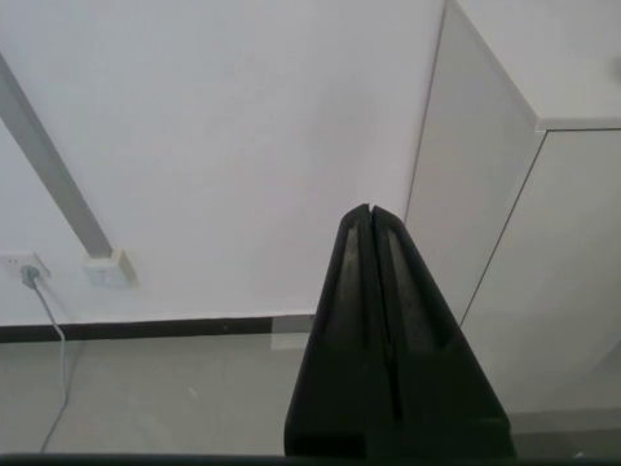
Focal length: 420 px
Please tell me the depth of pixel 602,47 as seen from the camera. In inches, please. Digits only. 12.4
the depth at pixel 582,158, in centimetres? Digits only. 28.5
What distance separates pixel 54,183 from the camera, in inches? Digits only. 23.5
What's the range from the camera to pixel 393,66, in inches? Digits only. 19.7
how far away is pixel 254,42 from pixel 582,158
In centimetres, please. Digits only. 36.1
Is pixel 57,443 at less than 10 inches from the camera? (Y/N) N
